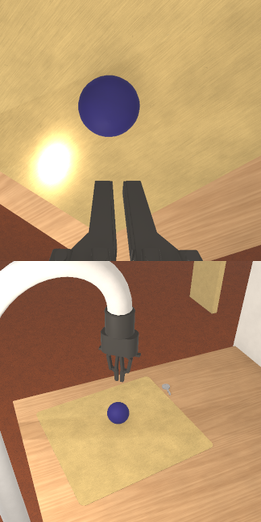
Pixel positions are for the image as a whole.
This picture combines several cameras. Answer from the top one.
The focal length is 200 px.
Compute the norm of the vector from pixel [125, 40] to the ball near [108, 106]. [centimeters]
Just about 8.2 cm.

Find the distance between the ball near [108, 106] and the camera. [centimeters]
18.3 cm from the camera.

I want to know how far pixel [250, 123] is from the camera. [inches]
I'd estimate 11.4 in.

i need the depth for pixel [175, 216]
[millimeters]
It's roughly 387 mm from the lens.

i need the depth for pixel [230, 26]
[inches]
8.7 in from the camera.

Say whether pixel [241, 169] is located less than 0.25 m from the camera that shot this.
No.

